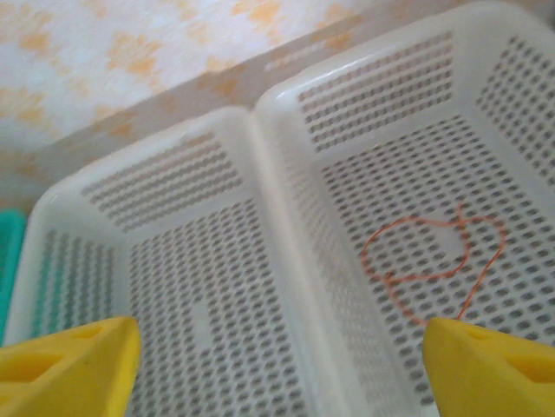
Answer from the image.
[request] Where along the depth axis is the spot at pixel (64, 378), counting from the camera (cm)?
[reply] 6.4 centimeters.
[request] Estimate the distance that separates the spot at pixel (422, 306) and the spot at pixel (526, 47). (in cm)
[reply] 24.6 centimeters.
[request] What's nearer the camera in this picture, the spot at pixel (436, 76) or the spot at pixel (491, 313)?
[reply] The spot at pixel (491, 313).
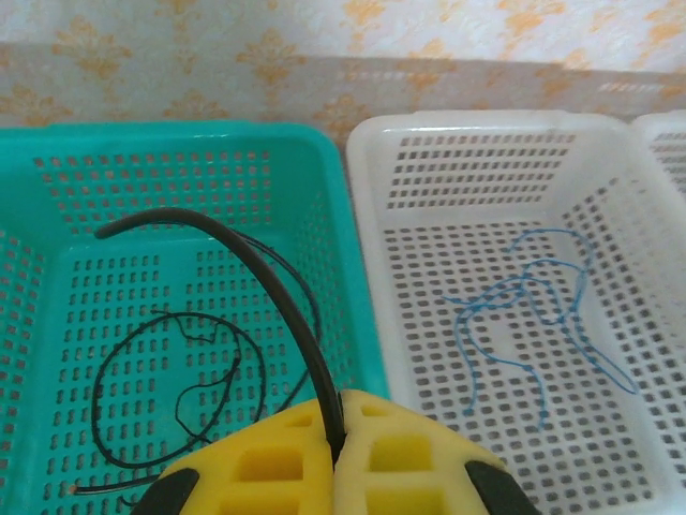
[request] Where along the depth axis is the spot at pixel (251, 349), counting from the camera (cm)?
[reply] 33.5 centimeters.
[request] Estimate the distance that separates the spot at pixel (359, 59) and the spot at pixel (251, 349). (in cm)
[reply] 26.7 centimeters.
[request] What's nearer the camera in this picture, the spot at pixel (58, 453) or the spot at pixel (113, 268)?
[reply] The spot at pixel (58, 453).
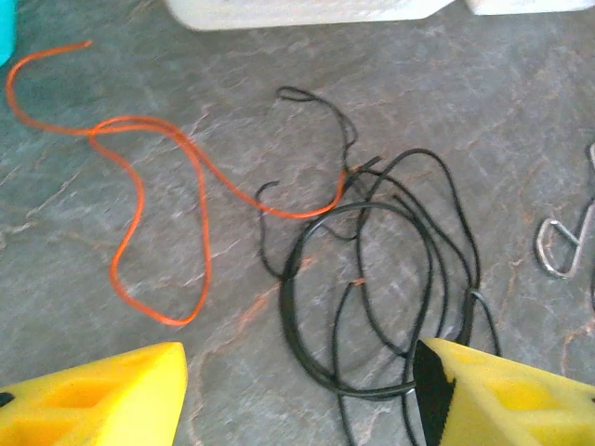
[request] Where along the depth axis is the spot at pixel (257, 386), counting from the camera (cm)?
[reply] 16.4 centimeters.
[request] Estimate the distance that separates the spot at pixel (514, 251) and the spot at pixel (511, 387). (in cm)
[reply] 22.0 centimeters.
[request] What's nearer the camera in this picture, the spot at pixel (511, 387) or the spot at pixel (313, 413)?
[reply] The spot at pixel (511, 387).
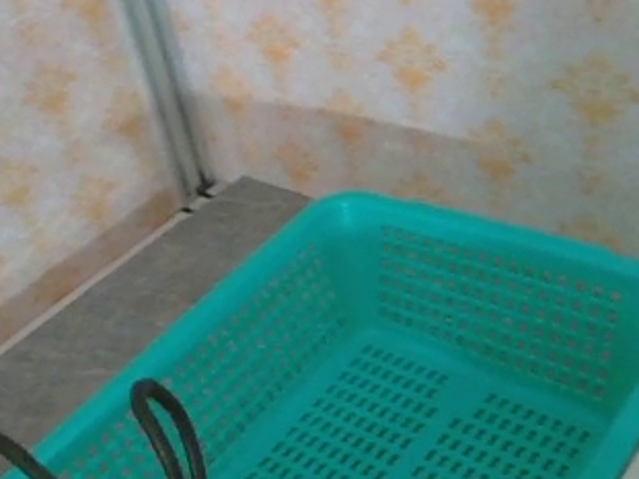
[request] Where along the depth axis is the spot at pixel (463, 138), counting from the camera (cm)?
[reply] 63.1 centimeters.
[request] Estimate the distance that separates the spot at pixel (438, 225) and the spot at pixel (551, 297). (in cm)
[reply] 8.5 centimeters.
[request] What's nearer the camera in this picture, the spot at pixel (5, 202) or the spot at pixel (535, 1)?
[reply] The spot at pixel (535, 1).
